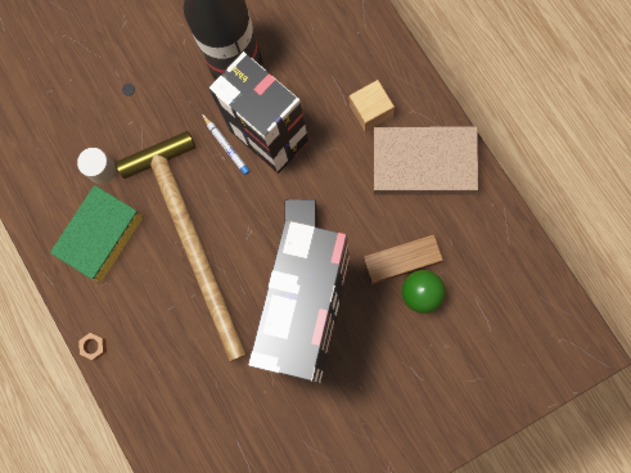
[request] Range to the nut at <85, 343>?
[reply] 111.2 centimeters
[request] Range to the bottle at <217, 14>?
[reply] 97.2 centimeters
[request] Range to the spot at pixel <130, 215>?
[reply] 111.3 centimeters
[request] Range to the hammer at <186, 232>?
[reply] 111.8 centimeters
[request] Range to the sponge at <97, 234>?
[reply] 111.0 centimeters
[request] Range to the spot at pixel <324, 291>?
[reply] 89.2 centimeters
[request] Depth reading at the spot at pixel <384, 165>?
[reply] 111.6 centimeters
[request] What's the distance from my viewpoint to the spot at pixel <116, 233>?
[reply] 110.9 centimeters
